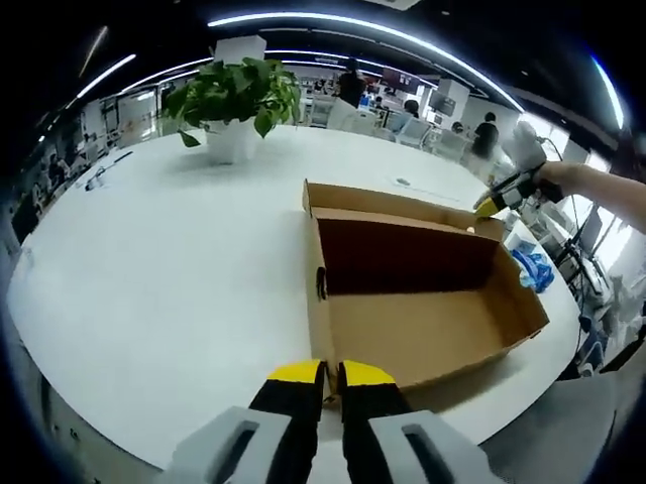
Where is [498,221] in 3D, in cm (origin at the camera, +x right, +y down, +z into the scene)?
(27.6, -7.0, 27.2)

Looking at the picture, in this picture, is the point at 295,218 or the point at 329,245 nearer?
the point at 329,245

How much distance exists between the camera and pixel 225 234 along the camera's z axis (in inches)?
11.44

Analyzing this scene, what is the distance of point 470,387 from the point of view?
0.186 m

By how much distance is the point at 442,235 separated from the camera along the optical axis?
8.97 inches

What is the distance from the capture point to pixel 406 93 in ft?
7.458

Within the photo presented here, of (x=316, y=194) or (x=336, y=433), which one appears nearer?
(x=336, y=433)

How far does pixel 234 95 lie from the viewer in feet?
0.998

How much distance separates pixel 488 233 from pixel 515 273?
9.4 cm

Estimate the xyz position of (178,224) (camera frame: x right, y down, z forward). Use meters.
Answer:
(-0.263, -0.066, 0.288)

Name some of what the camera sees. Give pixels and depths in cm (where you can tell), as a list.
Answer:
- packet (533,267)
- white round table (162,262): 23.1 cm
- potted plant (237,96): 31.1 cm
- open brown shoe box (424,328): 22.3 cm

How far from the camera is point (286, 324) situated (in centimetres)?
21.6

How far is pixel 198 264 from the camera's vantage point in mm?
244

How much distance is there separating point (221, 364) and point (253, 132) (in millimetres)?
524

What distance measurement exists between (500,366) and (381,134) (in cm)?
303.2

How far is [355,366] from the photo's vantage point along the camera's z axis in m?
0.097

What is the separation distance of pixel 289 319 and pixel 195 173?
454 mm

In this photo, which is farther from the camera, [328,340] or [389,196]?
[389,196]
